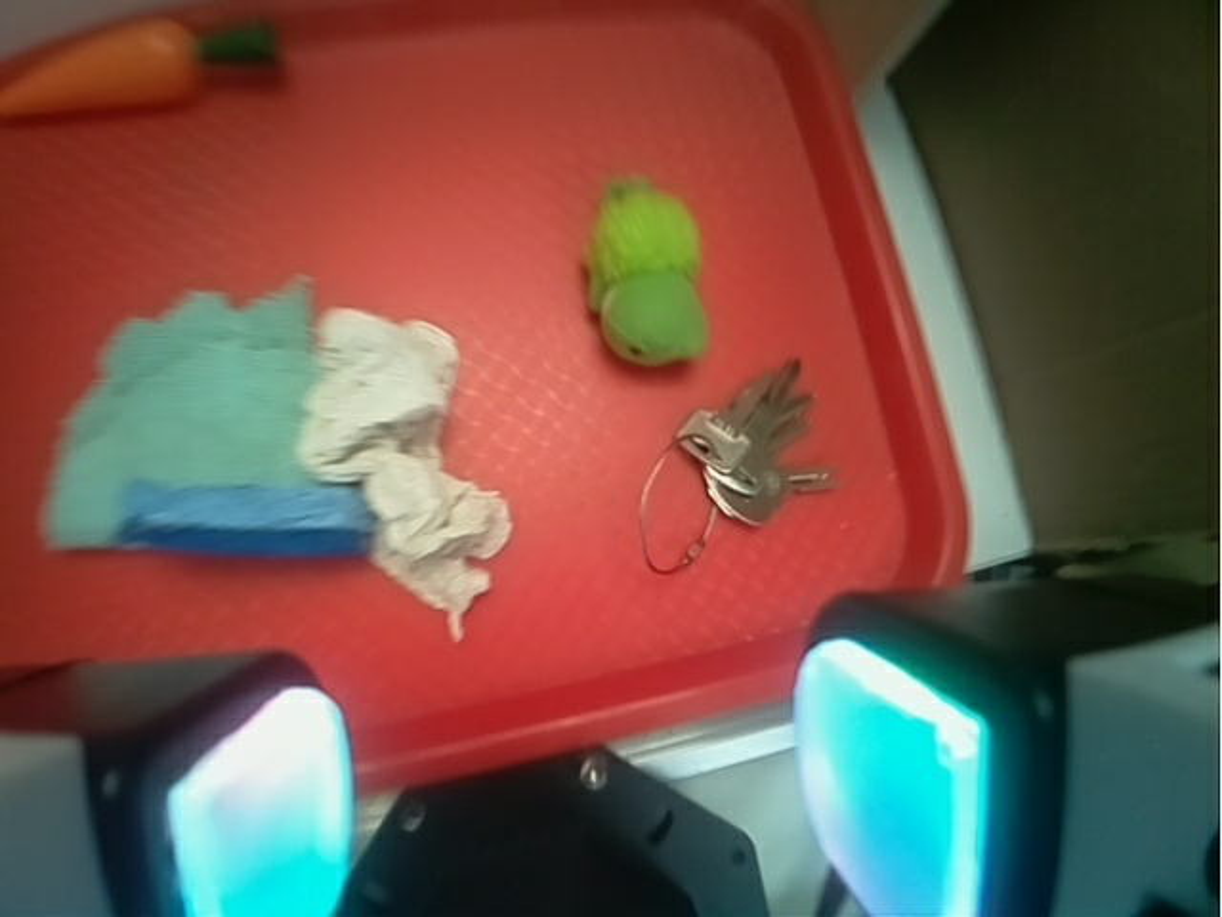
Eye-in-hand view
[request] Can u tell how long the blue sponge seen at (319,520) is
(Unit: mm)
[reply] Approximately 72 mm.
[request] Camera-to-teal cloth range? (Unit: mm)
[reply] It's about 213 mm away.
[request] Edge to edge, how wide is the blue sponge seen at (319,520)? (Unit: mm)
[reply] Just about 21 mm.
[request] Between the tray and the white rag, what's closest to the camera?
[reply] The white rag is closer.
